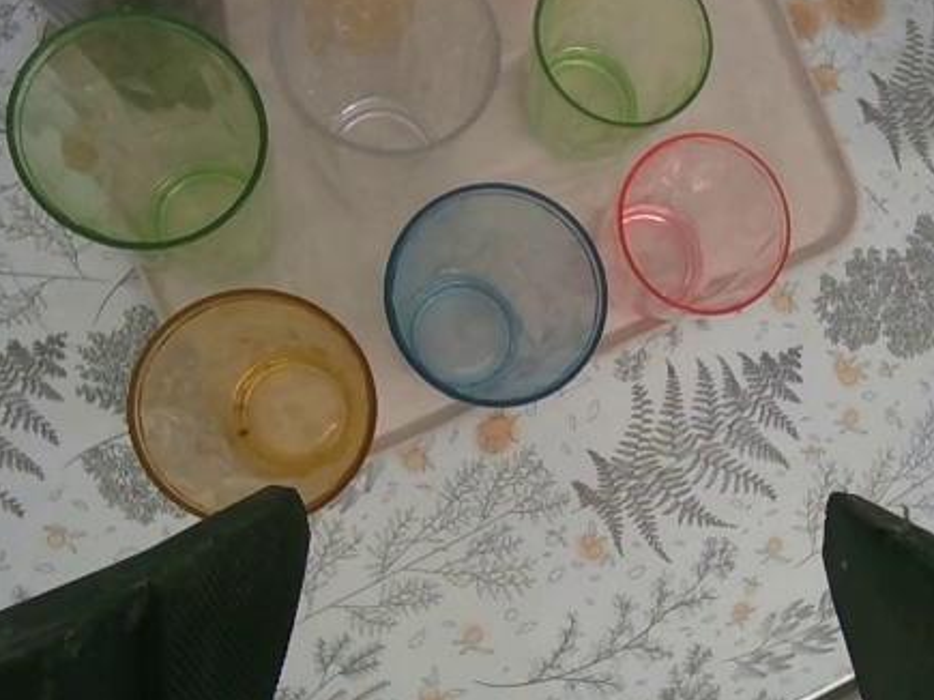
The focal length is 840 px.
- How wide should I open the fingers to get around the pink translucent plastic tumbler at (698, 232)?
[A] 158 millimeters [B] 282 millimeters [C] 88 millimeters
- C
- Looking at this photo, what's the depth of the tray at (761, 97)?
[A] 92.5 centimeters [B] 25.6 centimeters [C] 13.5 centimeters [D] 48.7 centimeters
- D
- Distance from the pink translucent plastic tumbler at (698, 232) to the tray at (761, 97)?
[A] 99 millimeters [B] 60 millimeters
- A
